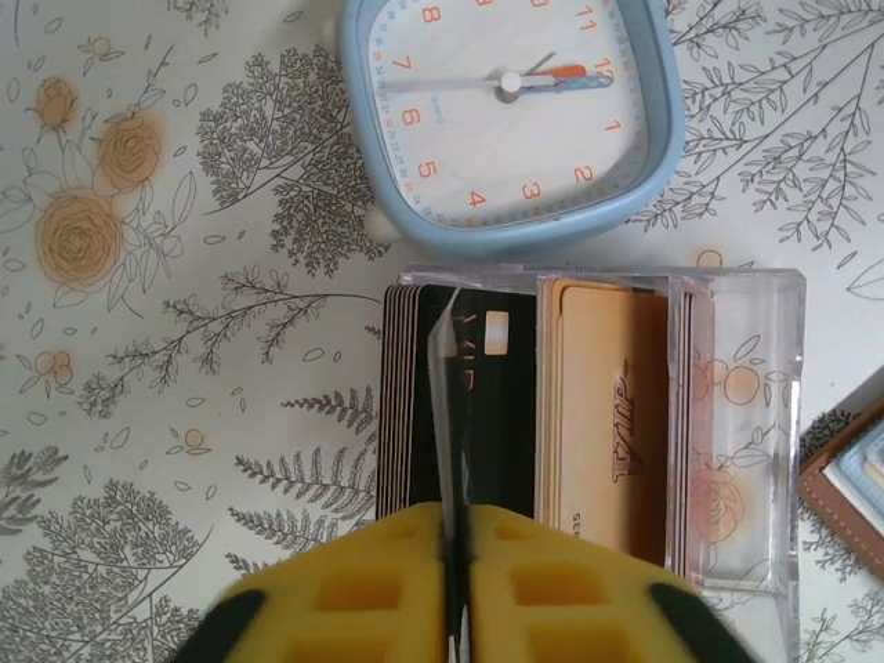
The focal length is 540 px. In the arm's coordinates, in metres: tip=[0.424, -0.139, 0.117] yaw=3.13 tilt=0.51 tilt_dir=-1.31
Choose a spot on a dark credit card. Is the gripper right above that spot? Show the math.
Dark credit card: pixel (503, 428)
Going straight down, the gripper lands at: (477, 482)
Gap right in the picture ≈ 0.006 m
Gap up in the picture ≈ 0.012 m
Picture right, in the arm's axes = (cos(yaw), sin(yaw)) = (cos(3.13), sin(3.13)) = (-1.000, 0.012)
Picture up, in the arm's axes = (-sin(yaw), cos(yaw)) = (-0.012, -1.000)
Move = gap right × picture right + gap up × picture up = 0.006 × (-1.000, 0.012) + 0.012 × (-0.012, -1.000) = (-0.006, -0.012) m
Goal = tip + move = (0.424, -0.139) + (-0.006, -0.012) = (0.418, -0.151) m
Length of the move = √((-0.006)² + (-0.012)²) = 0.013 m
Lined up (within 0.02 m)? 0.013 < 0.02, so yes
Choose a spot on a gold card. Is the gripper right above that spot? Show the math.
Gold card: pixel (615, 415)
Going straight down, the gripper lands at: (477, 482)
Gap right in the picture ≈ 0.034 m
Gap up in the picture ≈ 0.014 m
Picture right, in the arm's axes = (cos(yaw), sin(yaw)) = (cos(3.13), sin(3.13)) = (-1.000, 0.012)
Picture up, in the arm's axes = (-sin(yaw), cos(yaw)) = (-0.012, -1.000)
Move = gap right × picture right + gap up × picture up = 0.034 × (-1.000, 0.012) + 0.014 × (-0.012, -1.000) = (-0.034, -0.014) m
Goal = tip + move = (0.424, -0.139) + (-0.034, -0.014) = (0.390, -0.153) m
Length of the move = √((-0.034)² + (-0.014)²) = 0.037 m
Lined up (within 0.02 m)? 0.037 ≥ 0.02, so no
